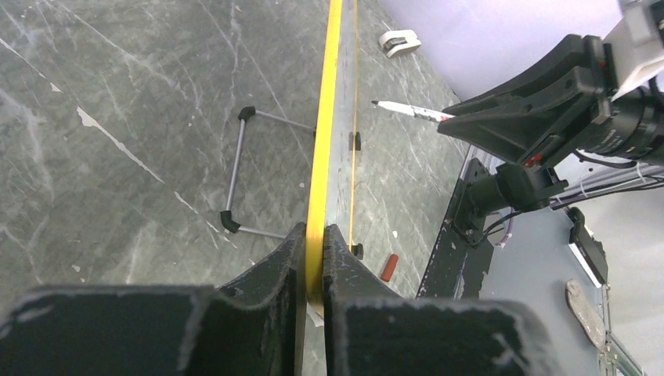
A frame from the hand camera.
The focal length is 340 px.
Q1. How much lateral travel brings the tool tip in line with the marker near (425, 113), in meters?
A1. About 0.094 m to the right, I think.

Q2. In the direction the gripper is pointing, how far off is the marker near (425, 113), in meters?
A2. Roughly 0.180 m.

